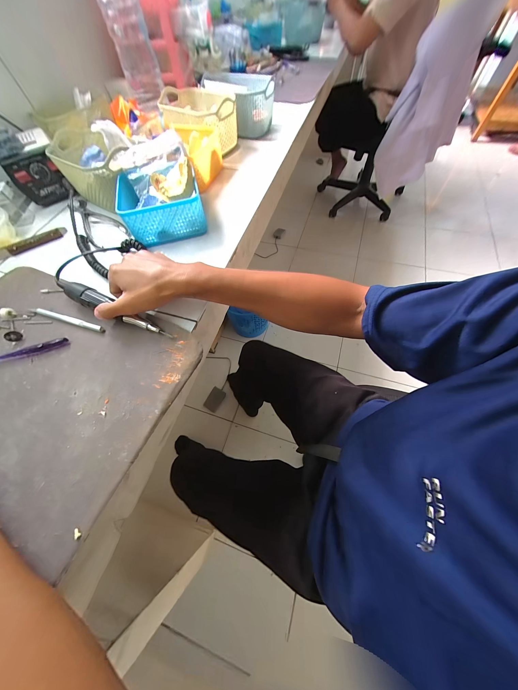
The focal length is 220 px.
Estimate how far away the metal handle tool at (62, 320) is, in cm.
31.6
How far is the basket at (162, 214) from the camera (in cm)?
39.0
